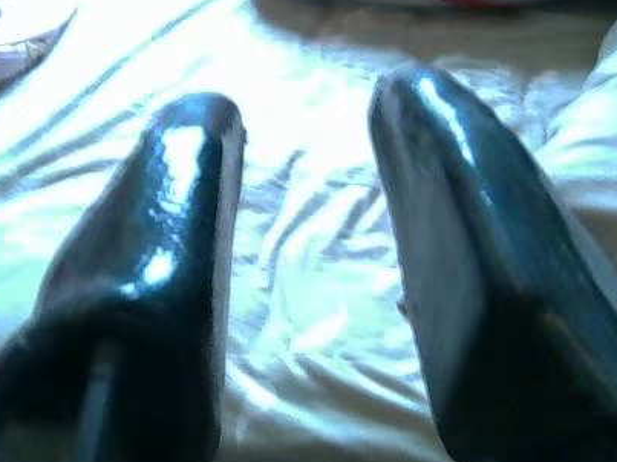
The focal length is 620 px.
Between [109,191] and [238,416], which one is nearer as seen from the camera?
[109,191]

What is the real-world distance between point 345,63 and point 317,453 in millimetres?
531

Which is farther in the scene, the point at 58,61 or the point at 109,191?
the point at 58,61

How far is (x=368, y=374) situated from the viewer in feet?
1.602

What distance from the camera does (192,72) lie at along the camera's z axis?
0.807m

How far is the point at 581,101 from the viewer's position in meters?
0.620

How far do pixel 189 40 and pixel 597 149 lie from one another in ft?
1.906

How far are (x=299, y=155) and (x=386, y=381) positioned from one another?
0.945ft

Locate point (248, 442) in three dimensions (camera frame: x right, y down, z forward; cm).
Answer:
(-4.6, 15.9, 47.8)

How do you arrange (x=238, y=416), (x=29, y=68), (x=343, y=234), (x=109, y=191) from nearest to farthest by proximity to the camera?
1. (x=109, y=191)
2. (x=238, y=416)
3. (x=343, y=234)
4. (x=29, y=68)

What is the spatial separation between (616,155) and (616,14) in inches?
19.21

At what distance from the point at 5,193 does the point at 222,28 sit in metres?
0.416

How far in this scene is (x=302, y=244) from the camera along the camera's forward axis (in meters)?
0.589

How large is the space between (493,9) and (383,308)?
597 mm

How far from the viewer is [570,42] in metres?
0.848

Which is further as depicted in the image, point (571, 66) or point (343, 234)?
point (571, 66)

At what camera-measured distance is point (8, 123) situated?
2.365 ft

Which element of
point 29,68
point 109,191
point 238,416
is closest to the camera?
point 109,191

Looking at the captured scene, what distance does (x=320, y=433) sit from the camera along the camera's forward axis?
471mm

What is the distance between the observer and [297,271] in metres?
0.565

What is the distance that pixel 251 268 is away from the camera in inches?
22.34

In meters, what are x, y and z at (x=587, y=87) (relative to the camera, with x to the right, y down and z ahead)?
(0.301, -0.156, 0.661)

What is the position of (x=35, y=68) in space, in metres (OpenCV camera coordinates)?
(-0.367, -0.220, 0.803)
